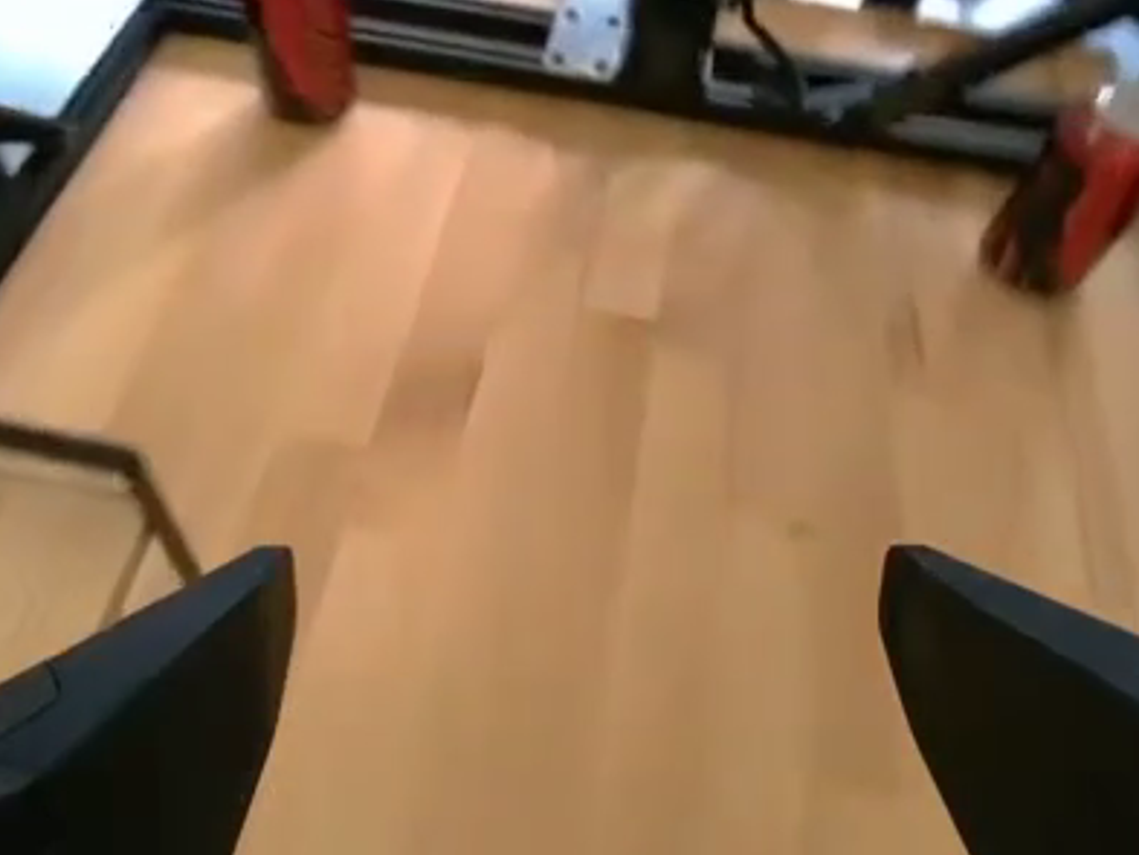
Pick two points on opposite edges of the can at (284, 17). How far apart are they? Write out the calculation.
Actual span ≈ 5.9 cm
Opposite edges: (251, 24), (345, 6)
Span in the image = sqrt((345 - 251)^2 + (24 - 6)^2) = 96 px
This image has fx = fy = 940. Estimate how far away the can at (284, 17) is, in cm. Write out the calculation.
Depth = focal length * actual span / span in the image = 940 * 5.9 / 96 = 57.8 cm
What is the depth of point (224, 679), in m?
0.087
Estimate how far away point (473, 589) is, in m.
0.462
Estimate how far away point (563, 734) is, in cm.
42.5
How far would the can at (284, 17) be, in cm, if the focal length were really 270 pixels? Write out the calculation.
Depth = focal length * actual span / span in the image = 270 * 5.9 / 96 = 16.6 cm
